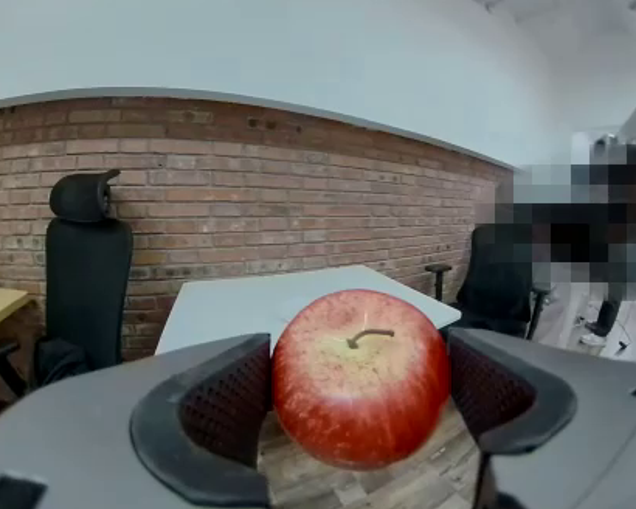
**Question:** Distance of point (396, 138) from the lens? Reply in plain English.
**Answer:** Depth: 1.055 meters.

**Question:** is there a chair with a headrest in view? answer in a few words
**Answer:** yes, on the left

**Question:** Compare the depth of point (477, 221) and point (326, 379). Which is farther? Reply in plain English.
**Answer:** point (477, 221)

**Question:** i need the depth for the apple at pixel (362, 374)
Reply in plain English.
**Answer:** That's 0.069 meters.

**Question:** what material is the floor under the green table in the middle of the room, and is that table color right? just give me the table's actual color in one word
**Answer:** white

**Question:** The brick wall at pixel (241, 199) is how far from the camera? Reply in plain English.
**Answer:** Somewhere near 0.876 meters.

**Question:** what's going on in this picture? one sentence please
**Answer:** a gripper is holding a red apple in a room with a white table, black chairs and a brick wall.

